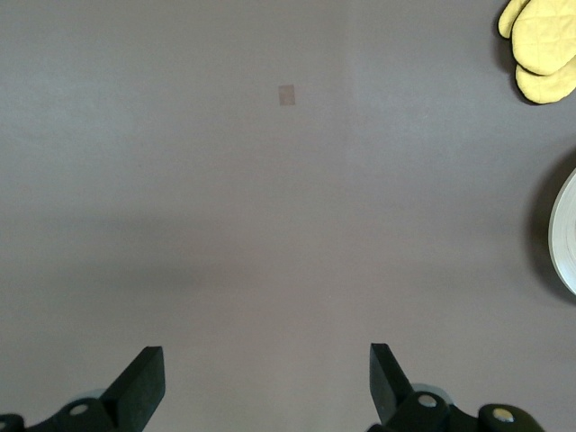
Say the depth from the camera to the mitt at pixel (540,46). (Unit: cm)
49.5 cm.
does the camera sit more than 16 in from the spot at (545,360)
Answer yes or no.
Yes.
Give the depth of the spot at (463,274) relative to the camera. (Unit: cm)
58.3 cm.
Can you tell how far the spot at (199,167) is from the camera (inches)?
21.3 in.
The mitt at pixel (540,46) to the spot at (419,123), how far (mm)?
190 mm.
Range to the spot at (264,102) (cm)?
52.7 cm.
